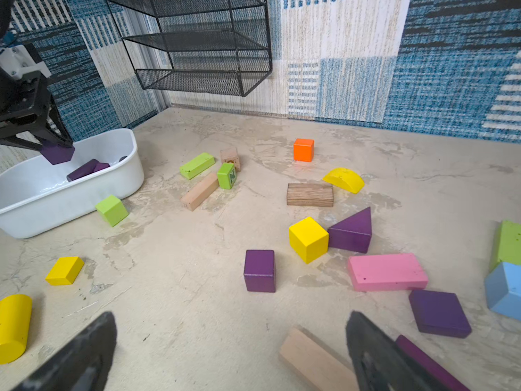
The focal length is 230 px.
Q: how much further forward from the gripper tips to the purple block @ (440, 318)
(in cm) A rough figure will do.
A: 7 cm ahead.
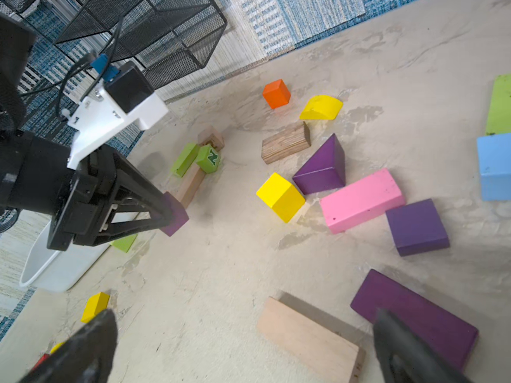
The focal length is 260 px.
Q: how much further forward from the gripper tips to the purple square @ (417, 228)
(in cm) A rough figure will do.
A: 8 cm ahead.
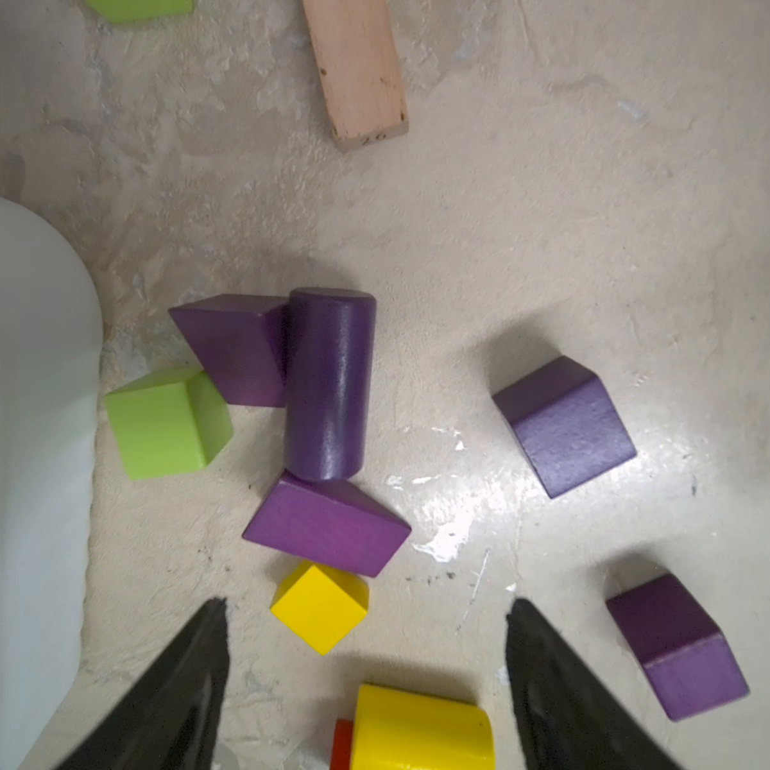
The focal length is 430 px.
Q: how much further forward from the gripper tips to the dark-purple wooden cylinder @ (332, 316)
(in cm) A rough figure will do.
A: 7 cm ahead.
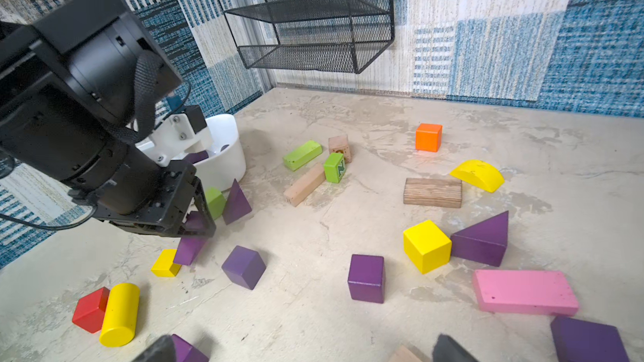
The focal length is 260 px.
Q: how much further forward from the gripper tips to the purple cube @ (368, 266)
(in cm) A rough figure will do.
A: 13 cm ahead.
